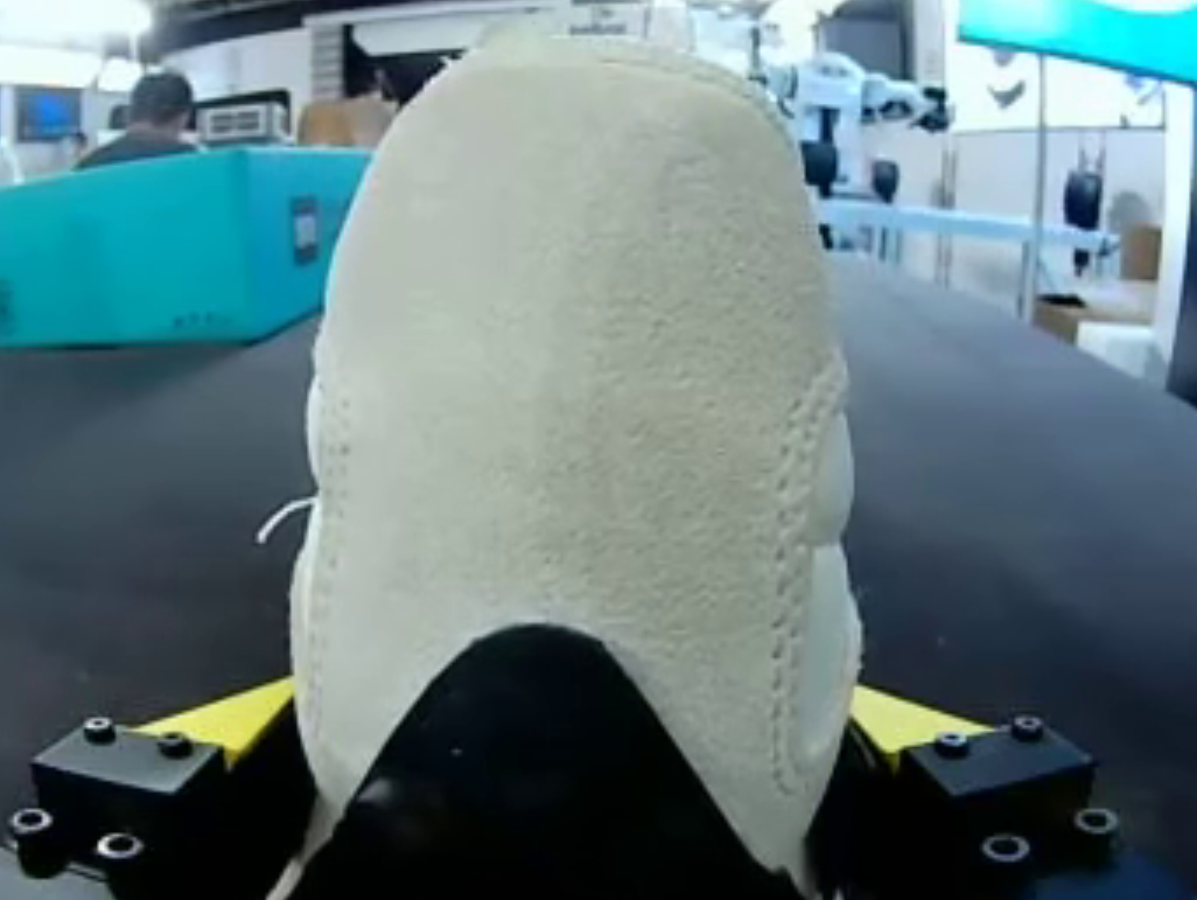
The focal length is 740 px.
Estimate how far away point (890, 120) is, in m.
2.796
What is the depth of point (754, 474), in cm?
7.2
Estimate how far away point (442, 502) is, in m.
0.074
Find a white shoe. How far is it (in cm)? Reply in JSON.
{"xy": [579, 397], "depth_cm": 7.3}
